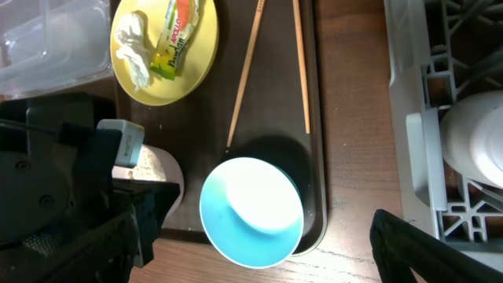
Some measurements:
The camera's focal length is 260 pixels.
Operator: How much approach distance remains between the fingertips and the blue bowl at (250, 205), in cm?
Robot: 18.1
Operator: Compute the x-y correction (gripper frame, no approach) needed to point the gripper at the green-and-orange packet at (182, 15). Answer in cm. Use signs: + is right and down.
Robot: [-9.0, -8.2]
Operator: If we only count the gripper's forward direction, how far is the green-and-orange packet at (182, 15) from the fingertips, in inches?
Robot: 11.9
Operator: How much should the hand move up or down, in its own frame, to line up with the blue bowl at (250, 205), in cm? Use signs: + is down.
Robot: 13.3
